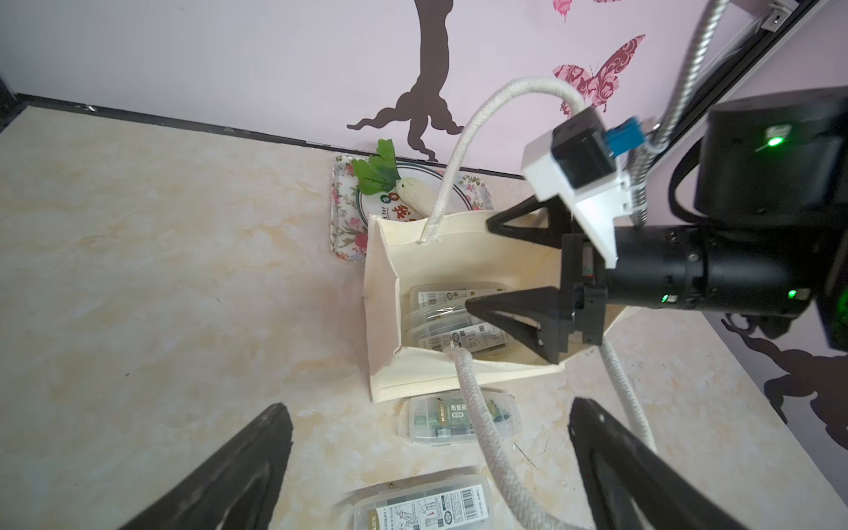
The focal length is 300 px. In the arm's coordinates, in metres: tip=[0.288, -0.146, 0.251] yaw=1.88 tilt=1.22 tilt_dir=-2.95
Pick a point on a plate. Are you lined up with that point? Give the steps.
Plate: pixel (384, 205)
Where the gripper would land if lowered straight down: (346, 497)
Error right in the picture ≈ -0.004 m
Error up in the picture ≈ 0.349 m
Picture right, in the arm's axes = (cos(yaw), sin(yaw)) = (cos(1.88), sin(1.88)) = (-0.304, 0.953)
Picture up, in the arm's axes = (-sin(yaw), cos(yaw)) = (-0.953, -0.304)
Move = error right × picture right + error up × picture up = -0.004 × (-0.304, 0.953) + 0.349 × (-0.953, -0.304) = (-0.331, -0.110) m
Goal = tip + move = (0.288, -0.146) + (-0.331, -0.110) = (-0.043, -0.256) m
Length of the move = √((-0.331)² + (-0.110)²) = 0.349 m
Lined up (within 0.02 m)? 0.349 ≥ 0.02, so no
